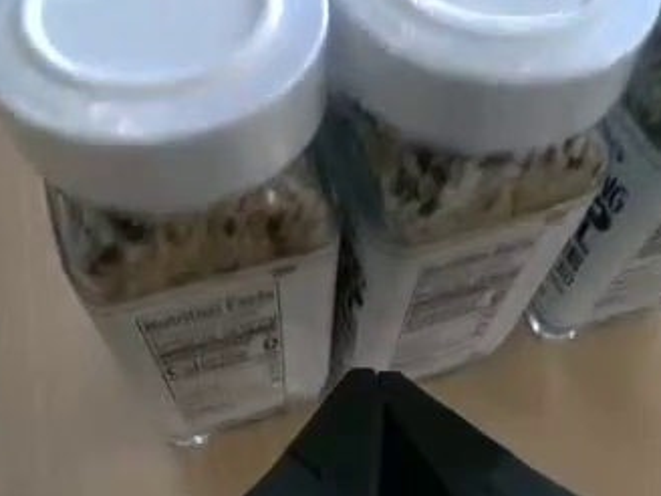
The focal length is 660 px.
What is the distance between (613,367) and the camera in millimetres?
172

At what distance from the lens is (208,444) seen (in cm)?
15.7

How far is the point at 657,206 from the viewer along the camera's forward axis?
0.12 meters

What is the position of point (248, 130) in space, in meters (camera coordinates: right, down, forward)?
(-0.010, -0.014, 0.077)

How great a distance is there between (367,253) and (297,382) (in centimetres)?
4.9

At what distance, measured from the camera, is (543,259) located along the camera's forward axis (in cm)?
12.6

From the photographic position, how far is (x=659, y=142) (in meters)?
0.11

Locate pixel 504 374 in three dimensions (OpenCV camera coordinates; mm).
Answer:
(45, 33, 170)

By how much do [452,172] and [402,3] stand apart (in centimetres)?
2.5

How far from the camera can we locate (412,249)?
10.4cm

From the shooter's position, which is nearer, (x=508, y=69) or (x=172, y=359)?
(x=508, y=69)

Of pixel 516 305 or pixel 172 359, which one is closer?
pixel 172 359

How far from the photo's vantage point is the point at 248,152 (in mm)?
80

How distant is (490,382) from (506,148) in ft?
0.31

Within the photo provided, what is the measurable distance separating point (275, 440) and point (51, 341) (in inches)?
2.59

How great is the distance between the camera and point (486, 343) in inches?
6.23

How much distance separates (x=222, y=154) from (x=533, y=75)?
0.04 meters

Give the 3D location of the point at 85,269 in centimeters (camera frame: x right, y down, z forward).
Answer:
(-3.5, 0.3, 9.3)

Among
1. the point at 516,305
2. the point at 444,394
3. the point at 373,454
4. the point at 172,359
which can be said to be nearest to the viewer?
the point at 373,454

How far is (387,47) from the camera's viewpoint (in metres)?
0.08

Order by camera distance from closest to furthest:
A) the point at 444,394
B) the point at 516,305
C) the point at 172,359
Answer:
the point at 172,359 → the point at 516,305 → the point at 444,394

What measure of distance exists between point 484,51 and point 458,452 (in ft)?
0.15

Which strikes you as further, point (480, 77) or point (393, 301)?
point (393, 301)
